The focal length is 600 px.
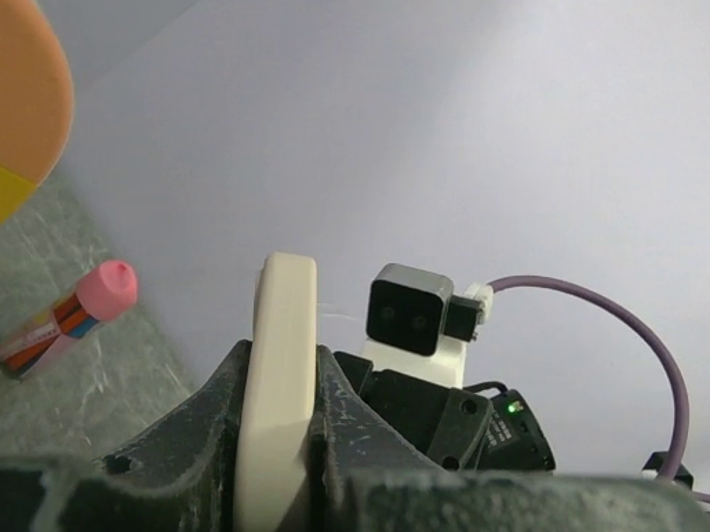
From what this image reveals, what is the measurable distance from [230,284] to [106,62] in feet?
1.172

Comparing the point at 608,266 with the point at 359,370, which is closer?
the point at 359,370

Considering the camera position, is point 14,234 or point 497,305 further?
point 497,305

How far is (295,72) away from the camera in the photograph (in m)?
0.810

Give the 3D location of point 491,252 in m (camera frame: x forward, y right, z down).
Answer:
(0.806, 0.179, -0.017)

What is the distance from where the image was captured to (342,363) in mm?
306

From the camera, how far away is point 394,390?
0.309 metres

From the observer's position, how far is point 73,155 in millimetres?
840

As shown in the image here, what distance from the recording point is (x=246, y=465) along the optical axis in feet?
0.298

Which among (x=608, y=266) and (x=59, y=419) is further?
(x=608, y=266)

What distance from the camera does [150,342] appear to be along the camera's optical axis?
0.732 meters

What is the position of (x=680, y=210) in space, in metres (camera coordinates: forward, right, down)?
(0.800, 0.420, -0.072)

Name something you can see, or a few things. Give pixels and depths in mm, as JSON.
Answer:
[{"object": "small pink-capped tube", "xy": [68, 321], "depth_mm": 460}, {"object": "rounded beige phone case", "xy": [281, 348], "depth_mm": 107}]

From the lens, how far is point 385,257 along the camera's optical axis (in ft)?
2.663

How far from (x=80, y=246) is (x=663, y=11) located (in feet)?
2.602

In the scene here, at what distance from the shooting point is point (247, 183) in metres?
0.819

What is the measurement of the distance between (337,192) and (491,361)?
12.08 inches

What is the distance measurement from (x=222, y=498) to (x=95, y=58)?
33.57 inches
